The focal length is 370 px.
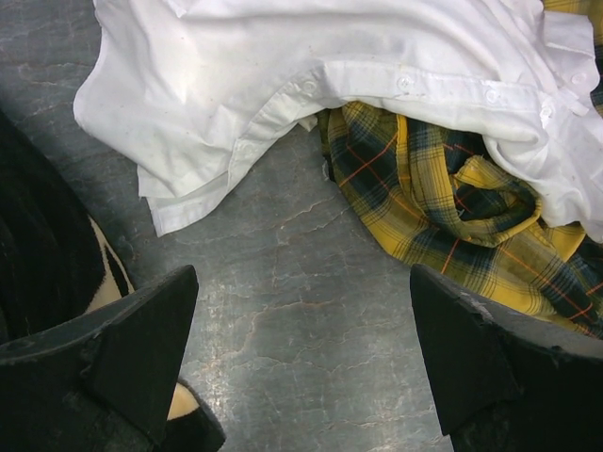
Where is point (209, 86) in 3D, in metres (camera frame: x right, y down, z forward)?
(-0.096, -0.137, 0.361)

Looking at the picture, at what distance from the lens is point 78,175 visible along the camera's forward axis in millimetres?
365

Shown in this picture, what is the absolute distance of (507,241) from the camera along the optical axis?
0.339 meters

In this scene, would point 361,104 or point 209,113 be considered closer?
point 361,104

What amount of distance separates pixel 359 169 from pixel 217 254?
16.1 cm

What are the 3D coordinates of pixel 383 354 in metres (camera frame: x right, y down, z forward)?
(0.076, 0.129, 0.365)

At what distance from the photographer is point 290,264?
0.370 metres

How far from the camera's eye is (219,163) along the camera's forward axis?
0.347 m

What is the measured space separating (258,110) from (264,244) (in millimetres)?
129

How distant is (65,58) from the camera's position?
0.382 metres

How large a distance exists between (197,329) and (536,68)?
0.421 meters

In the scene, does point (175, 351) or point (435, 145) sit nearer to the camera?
point (175, 351)

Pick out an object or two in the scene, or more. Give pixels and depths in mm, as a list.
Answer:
- white garment [283, 85]: 305 mm

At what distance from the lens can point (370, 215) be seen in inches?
13.75

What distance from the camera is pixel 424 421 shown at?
35.9 centimetres

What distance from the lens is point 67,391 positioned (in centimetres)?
6.9

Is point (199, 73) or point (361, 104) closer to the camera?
point (361, 104)

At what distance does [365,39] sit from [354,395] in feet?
1.078
